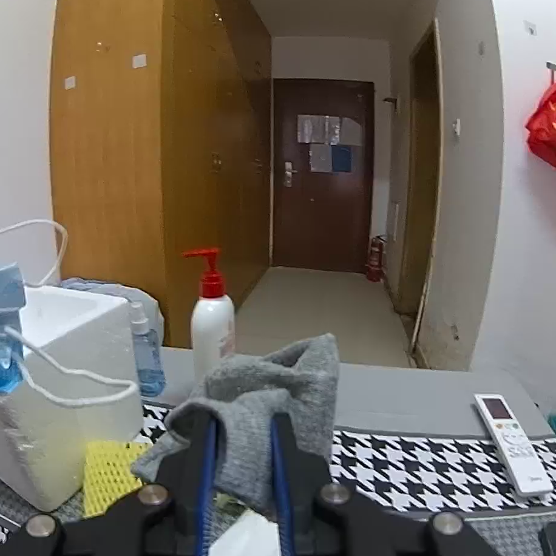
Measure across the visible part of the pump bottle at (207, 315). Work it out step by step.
Physical size ≈ 4.9 cm
Edge pixels: (191, 317), (235, 314)
Apparent size = √((235 − 191)² + (317 − 314)²) = 44 px
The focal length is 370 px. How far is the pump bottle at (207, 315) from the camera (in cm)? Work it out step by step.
Depth = focal length × physical size ÷ apparent size = 370 × 4.9 ÷ 44 = 41.2 cm
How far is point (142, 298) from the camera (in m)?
1.505
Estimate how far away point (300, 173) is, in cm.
356.0
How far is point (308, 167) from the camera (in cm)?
351.8
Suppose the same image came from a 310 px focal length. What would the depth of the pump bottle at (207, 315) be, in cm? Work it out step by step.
Depth = focal length × physical size ÷ apparent size = 310 × 4.9 ÷ 44 = 34.5 cm
